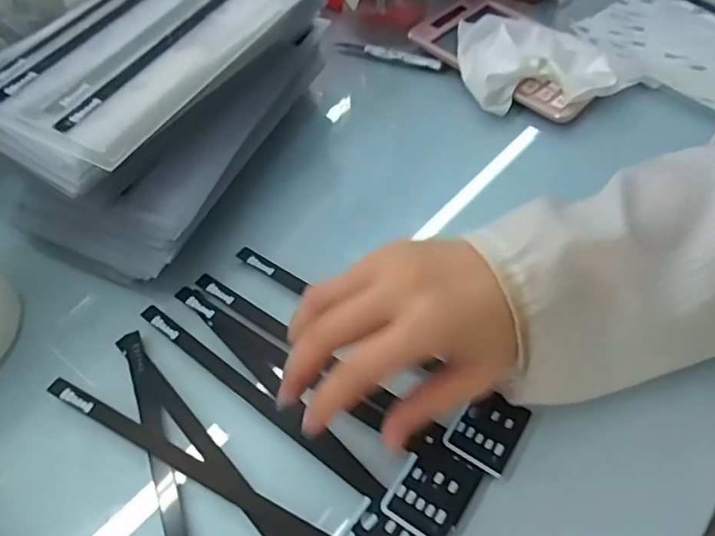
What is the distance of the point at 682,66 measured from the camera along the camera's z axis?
49.8 centimetres

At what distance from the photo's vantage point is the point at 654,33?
20.90 inches

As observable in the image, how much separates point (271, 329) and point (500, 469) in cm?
16.3

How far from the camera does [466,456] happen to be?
1.010 feet

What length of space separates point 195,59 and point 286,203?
0.672 ft

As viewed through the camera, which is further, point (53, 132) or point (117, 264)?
point (117, 264)

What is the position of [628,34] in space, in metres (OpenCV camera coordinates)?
(0.267, -0.230, 0.533)

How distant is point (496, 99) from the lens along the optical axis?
46.5 cm

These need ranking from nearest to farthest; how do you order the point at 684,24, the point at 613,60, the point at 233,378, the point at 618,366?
the point at 618,366
the point at 233,378
the point at 613,60
the point at 684,24

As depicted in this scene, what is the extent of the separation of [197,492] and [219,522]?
21 millimetres

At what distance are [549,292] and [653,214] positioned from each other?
80mm

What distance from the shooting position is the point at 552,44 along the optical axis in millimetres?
484

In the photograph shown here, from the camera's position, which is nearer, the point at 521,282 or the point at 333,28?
the point at 521,282

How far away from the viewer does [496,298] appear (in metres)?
0.259

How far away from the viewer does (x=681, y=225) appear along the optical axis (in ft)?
0.937

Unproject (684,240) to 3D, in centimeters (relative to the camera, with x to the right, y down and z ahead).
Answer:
(17.2, -1.5, 28.3)

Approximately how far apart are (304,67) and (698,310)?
34.5cm

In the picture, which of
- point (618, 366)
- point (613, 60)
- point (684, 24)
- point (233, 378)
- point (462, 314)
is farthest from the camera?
point (684, 24)

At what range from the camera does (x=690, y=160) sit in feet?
1.009

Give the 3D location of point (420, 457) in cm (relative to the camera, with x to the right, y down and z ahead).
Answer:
(3.5, 10.6, 30.8)

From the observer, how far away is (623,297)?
273 millimetres
